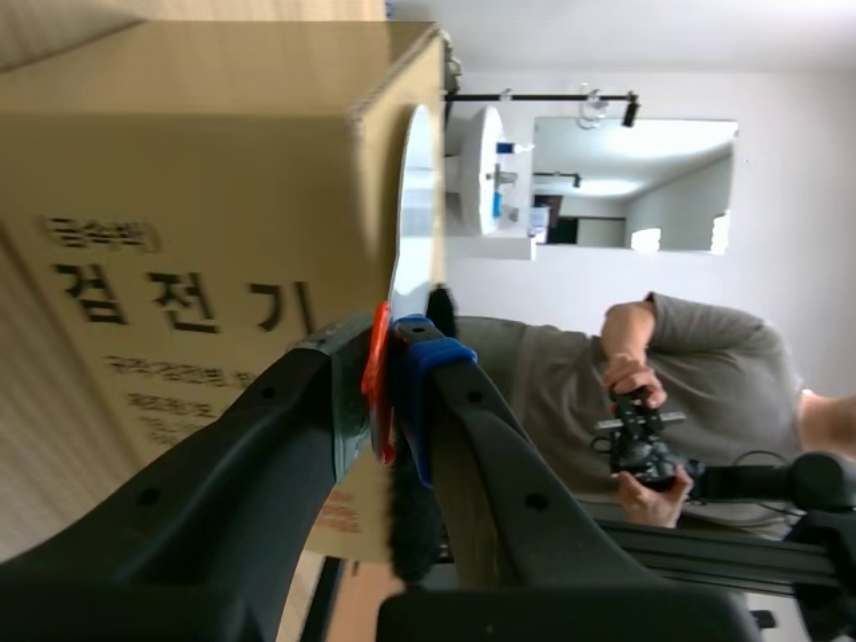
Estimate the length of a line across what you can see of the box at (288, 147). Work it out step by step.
Physical span ≈ 13.7 cm
Opposite edges: (39, 288), (440, 62)
Span in pixels = √((440 − 39)² + (288 − 62)²) = 460 px
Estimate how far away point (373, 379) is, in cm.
10.3
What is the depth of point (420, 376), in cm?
9.8
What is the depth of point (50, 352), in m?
0.154
